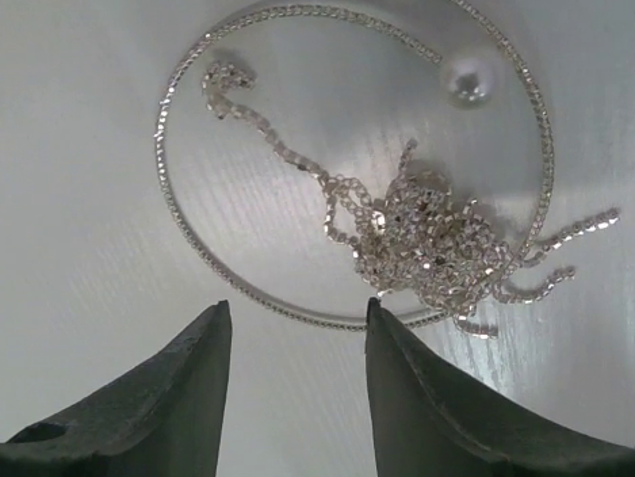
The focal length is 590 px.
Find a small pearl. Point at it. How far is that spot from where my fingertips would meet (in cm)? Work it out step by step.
Where the fingertips would meet: pixel (296, 314), depth: about 14.9 cm
Small pearl: pixel (467, 68), depth: about 13.5 cm
Forward = object depth - fingertip depth = 13.5 - 14.9 = -1.4 cm
Right of the fingertips: about 4.0 cm
Down from the fingertips: about -5.9 cm
Distance = sqrt(forward^2 + right^2 + down^2) = sqrt((-1.4)^2 + 4.0^2 + (-5.9)^2) = 7.3 cm
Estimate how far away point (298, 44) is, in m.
0.143
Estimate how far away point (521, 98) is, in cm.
13.5
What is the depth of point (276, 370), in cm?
21.9
